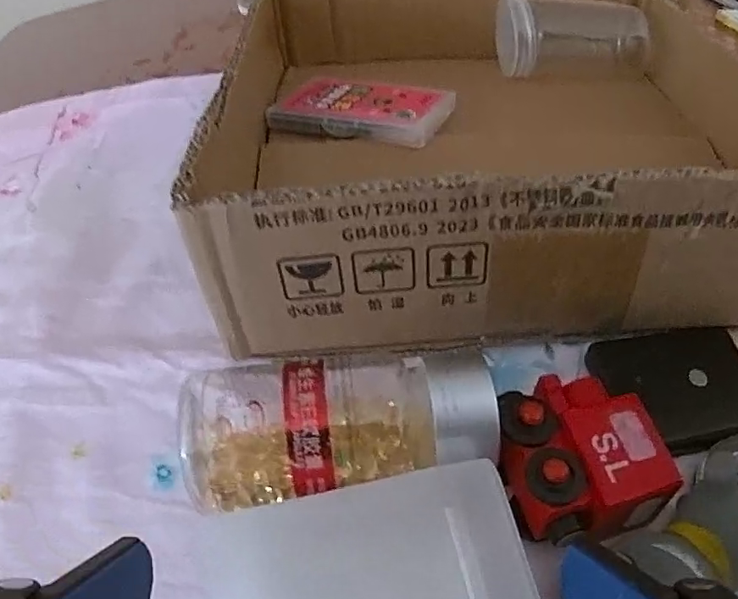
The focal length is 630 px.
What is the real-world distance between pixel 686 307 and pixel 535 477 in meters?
0.107

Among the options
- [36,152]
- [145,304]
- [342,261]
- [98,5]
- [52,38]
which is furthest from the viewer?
[98,5]

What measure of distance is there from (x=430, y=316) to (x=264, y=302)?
59mm

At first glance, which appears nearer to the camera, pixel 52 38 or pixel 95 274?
pixel 95 274

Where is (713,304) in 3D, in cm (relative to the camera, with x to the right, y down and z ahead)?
(13.8, -0.2, 22.6)

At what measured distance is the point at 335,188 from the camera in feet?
0.610

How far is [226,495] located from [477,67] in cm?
32.3

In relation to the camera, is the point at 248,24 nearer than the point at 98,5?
Yes

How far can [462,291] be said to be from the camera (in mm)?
218

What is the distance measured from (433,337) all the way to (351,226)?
6.1cm

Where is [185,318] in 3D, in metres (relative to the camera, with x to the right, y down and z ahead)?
(-0.076, 0.007, 0.256)

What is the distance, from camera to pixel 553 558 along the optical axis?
17.8cm

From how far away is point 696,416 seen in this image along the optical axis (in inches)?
8.00

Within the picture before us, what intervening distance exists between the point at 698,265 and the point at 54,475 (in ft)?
0.817

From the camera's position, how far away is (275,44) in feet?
1.216

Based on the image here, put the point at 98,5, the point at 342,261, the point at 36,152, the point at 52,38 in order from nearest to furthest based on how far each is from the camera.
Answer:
the point at 342,261 < the point at 36,152 < the point at 52,38 < the point at 98,5

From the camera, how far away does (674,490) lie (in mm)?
168

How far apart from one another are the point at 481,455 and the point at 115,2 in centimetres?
66.0

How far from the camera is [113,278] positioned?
0.905 ft

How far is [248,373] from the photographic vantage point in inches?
7.20

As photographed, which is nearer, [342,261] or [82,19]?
[342,261]

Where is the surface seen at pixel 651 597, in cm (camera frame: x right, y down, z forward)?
(4.9, 4.9, 9.1)

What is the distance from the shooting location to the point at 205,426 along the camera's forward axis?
17.0 cm
